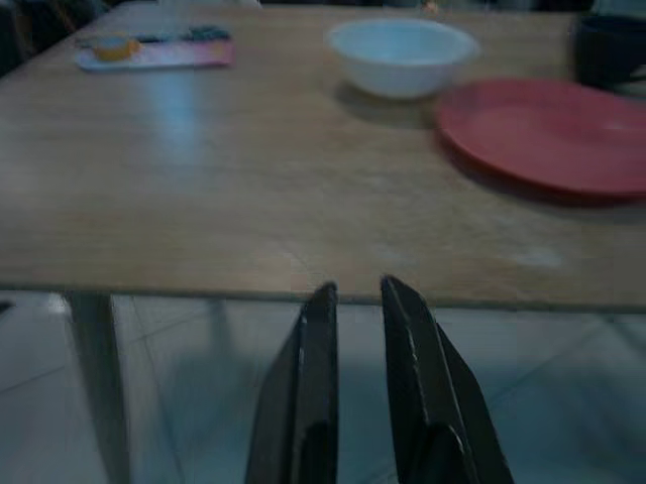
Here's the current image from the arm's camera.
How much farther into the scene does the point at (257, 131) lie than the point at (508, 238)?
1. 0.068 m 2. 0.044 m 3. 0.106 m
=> 3
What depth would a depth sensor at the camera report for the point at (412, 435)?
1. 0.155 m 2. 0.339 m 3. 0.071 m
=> 3
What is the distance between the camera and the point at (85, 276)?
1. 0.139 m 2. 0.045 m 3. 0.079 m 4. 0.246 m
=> 4
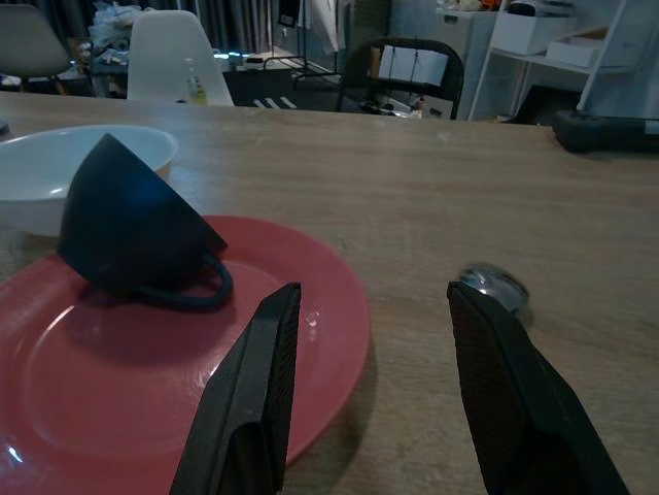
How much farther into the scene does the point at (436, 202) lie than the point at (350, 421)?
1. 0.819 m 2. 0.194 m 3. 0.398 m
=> 2
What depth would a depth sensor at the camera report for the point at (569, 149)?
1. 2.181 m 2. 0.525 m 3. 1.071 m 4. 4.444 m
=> 2
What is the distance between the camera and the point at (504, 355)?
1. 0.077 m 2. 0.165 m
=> 1
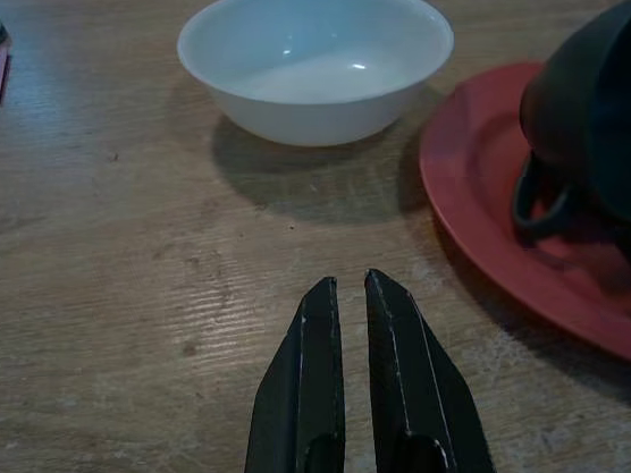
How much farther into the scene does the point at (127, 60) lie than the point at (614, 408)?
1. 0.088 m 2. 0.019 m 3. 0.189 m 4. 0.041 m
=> 3
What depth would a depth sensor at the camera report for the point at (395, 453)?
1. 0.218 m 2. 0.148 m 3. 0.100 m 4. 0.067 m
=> 4
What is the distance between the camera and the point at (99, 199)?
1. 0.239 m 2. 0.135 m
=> 1
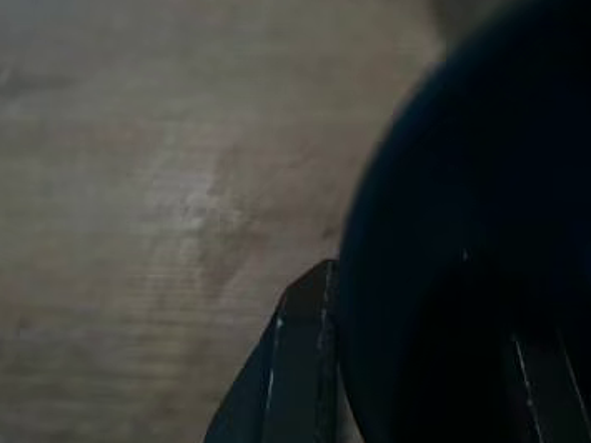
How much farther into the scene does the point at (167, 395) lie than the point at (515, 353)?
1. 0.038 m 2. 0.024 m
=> 1
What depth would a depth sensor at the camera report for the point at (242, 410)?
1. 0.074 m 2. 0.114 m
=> 1
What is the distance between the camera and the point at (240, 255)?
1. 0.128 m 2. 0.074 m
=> 1
